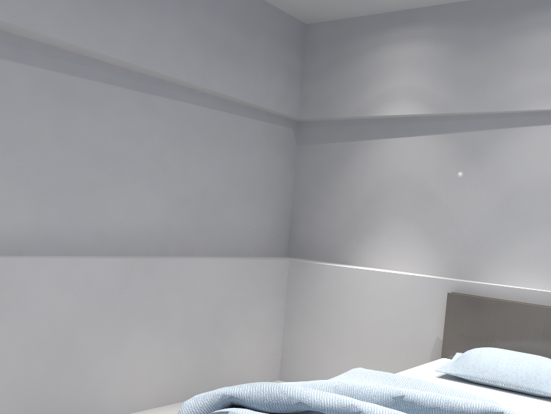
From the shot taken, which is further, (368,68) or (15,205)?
(368,68)

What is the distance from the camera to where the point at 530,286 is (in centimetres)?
371

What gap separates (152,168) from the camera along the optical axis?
3736 millimetres

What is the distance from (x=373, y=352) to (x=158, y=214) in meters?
1.73

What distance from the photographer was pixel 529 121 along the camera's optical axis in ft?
12.4

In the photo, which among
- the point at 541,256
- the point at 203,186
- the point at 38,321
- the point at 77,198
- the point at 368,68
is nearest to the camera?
the point at 38,321

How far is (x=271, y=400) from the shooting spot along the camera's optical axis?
217 centimetres

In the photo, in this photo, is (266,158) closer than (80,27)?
No

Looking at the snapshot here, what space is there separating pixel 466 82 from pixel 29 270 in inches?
114

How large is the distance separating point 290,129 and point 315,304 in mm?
1415

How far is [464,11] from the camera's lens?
158 inches

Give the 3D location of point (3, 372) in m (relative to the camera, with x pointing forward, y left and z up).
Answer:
(2.94, 1.32, -0.80)

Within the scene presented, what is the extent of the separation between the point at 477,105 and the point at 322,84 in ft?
4.07

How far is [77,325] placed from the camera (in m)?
3.23

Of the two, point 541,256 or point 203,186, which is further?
point 203,186

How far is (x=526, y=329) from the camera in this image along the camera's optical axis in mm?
3490

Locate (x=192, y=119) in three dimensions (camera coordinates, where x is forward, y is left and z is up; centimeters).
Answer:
(398, 55, 57)

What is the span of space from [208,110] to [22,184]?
141cm

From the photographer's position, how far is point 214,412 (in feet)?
7.06

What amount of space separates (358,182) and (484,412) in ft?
8.43

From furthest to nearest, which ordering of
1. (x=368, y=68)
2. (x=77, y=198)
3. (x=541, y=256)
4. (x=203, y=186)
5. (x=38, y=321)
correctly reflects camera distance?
1. (x=368, y=68)
2. (x=203, y=186)
3. (x=541, y=256)
4. (x=77, y=198)
5. (x=38, y=321)

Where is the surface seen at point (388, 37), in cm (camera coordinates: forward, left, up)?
(434, -82, 122)

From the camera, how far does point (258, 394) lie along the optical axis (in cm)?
219
